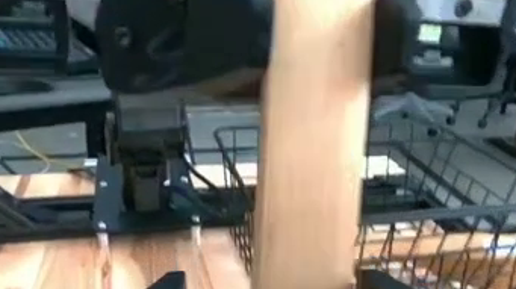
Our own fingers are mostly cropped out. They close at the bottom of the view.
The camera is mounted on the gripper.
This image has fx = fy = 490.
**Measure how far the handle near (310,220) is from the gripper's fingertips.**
~0.8 in

